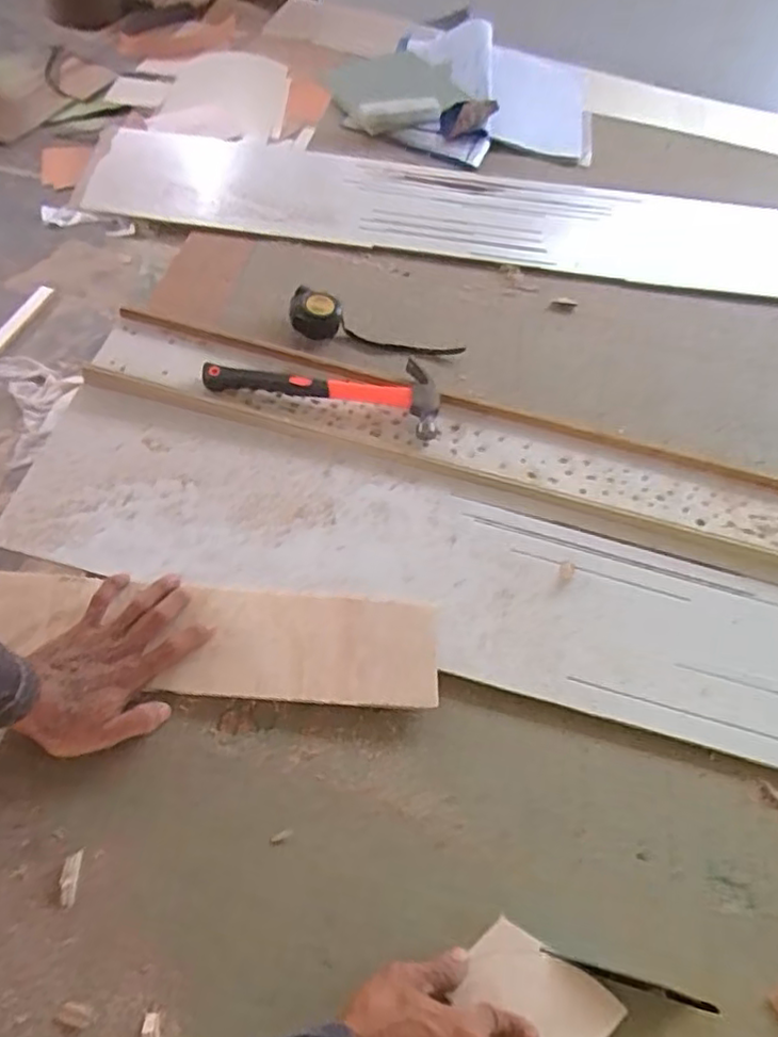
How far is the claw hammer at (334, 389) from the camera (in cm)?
79.7
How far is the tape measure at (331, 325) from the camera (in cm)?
85.5
